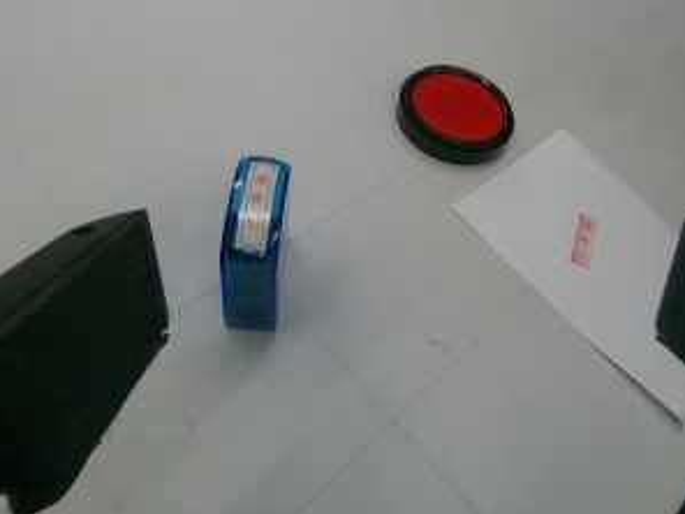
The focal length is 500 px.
- Looking at this picture, how long is the blue plastic stamp at pixel 260,188?
- about 6.8 centimeters
- Set the gripper width for the blue plastic stamp at pixel 260,188: how wide is it?
- about 1.9 centimeters
- How much distance separates the camera from the paper at pixel 556,214?
- about 27.7 centimeters
- depth from camera for the blue plastic stamp at pixel 260,188
- about 17.6 centimeters
